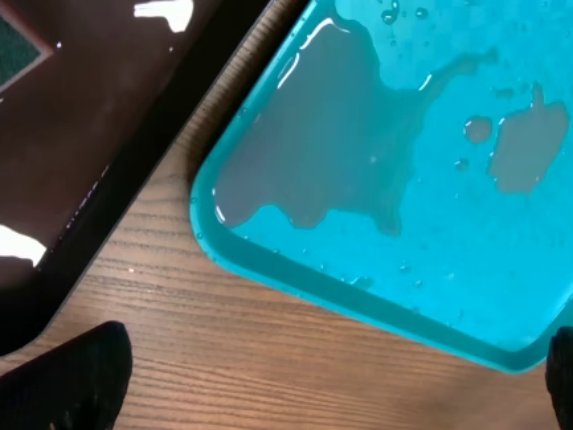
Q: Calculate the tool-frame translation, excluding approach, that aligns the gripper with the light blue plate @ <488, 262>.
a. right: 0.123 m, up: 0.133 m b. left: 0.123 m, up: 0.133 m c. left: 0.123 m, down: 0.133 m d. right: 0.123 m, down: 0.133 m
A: d
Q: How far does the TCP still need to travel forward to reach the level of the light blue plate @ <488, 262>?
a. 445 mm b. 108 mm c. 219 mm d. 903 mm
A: c
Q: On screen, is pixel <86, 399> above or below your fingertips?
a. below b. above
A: a
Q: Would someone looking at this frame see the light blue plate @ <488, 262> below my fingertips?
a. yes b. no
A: b
